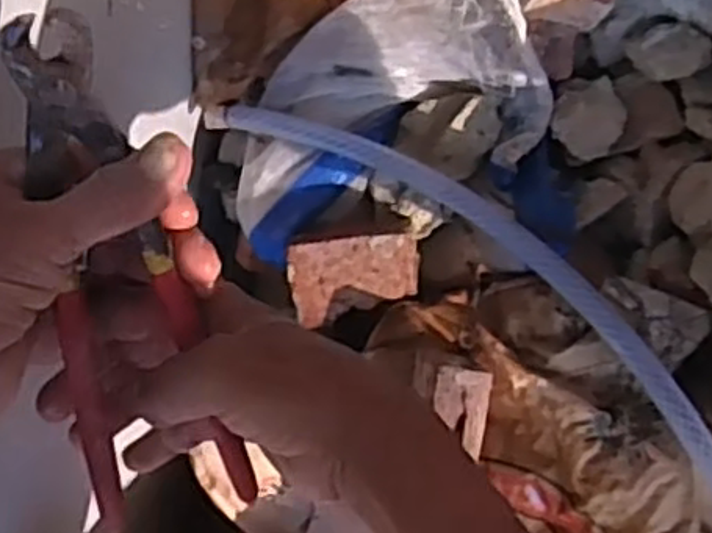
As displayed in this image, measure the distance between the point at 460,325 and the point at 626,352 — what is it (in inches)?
4.53

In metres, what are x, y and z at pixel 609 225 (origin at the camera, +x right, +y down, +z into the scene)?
(0.194, -0.032, 0.725)

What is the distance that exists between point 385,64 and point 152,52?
172mm

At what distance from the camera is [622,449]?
2.085 ft

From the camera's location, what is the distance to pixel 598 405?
25.56 inches

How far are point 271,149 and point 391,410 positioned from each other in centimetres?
41.2

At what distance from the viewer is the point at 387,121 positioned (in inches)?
28.74

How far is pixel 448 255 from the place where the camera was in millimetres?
718

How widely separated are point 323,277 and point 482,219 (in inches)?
4.82

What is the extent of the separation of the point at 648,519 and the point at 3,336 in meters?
0.456

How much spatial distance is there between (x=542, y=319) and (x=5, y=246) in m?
0.429

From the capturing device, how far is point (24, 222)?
0.332 metres

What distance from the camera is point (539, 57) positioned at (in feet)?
2.205

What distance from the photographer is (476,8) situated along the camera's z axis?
64.7 centimetres

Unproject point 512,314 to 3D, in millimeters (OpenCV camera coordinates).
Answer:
(113, 34, 683)

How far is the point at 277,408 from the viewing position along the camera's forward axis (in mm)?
366

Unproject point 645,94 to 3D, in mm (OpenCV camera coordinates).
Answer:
(210, -125, 681)

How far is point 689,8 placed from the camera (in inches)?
25.09
